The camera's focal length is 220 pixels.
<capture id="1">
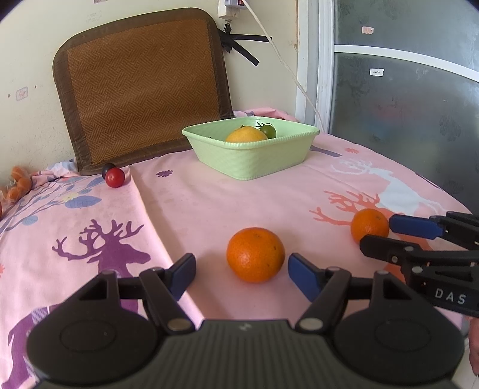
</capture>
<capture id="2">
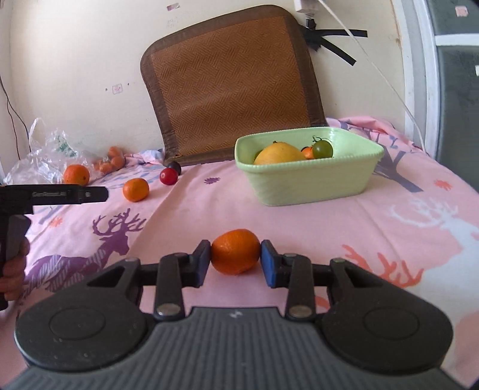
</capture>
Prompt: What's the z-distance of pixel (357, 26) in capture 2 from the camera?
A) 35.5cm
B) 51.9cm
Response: A

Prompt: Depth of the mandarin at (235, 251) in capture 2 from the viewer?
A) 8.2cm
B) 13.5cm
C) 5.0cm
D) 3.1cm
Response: B

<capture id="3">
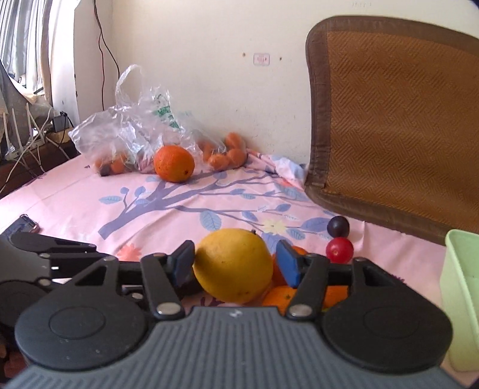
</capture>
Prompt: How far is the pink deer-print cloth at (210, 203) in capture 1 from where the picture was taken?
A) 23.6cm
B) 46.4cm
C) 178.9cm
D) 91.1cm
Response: A

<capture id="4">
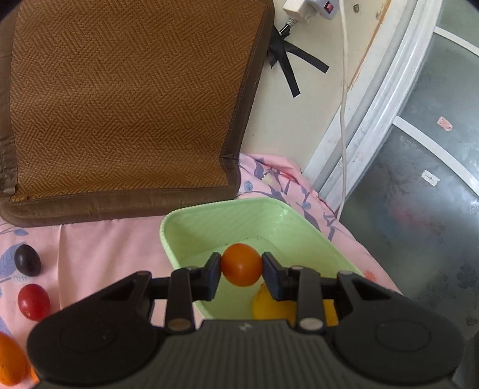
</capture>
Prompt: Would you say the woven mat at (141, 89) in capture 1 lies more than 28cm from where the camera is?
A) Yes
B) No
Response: A

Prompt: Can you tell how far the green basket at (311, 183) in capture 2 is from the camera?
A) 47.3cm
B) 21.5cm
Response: B

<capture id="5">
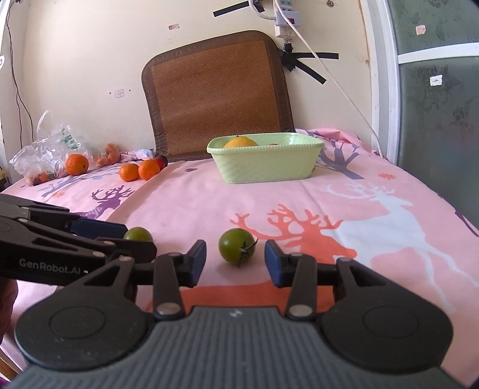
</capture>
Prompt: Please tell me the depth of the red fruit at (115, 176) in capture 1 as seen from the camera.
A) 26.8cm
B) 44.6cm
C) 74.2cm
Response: A

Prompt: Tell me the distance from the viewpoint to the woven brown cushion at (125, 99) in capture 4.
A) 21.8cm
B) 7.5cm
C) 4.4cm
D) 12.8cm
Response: A

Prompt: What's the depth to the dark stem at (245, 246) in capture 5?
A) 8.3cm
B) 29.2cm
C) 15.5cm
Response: C

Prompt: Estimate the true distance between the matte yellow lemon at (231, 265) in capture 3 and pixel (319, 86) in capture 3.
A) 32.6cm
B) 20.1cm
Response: A

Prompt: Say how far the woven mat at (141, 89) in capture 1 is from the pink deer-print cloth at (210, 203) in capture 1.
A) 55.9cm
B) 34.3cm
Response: B

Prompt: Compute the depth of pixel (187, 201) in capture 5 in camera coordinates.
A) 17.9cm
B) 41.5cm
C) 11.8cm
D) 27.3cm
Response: D

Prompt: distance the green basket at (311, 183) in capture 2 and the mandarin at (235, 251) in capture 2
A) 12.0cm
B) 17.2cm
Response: A

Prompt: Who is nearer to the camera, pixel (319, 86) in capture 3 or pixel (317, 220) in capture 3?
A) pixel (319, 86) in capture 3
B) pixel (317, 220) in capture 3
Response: B

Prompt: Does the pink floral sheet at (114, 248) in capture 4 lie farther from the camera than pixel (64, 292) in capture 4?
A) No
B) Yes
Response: B

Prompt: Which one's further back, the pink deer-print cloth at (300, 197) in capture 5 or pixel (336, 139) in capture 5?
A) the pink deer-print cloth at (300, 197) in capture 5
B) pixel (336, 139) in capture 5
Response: B

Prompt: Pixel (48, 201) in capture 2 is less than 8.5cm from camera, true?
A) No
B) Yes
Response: A

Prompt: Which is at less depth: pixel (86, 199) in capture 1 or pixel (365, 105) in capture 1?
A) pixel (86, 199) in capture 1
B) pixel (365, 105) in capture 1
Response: A

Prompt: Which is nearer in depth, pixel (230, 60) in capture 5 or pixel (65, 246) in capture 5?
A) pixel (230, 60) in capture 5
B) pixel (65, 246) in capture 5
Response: B

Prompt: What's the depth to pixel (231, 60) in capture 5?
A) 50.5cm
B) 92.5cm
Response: A

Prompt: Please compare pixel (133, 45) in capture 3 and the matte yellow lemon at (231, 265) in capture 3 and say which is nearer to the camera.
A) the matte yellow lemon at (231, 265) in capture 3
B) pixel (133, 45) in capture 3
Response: A

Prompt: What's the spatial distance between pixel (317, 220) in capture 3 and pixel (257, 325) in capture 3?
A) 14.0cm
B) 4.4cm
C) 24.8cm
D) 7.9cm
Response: C

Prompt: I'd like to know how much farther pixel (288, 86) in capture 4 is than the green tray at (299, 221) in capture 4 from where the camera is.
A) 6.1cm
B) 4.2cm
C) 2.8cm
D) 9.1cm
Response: D

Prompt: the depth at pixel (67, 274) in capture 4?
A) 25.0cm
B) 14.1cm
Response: B

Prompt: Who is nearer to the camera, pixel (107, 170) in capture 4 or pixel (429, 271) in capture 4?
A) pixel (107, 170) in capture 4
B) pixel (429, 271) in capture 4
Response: A

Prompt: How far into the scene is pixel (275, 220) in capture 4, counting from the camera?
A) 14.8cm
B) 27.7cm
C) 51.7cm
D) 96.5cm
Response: B

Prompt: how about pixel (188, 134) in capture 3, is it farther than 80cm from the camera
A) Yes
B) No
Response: B

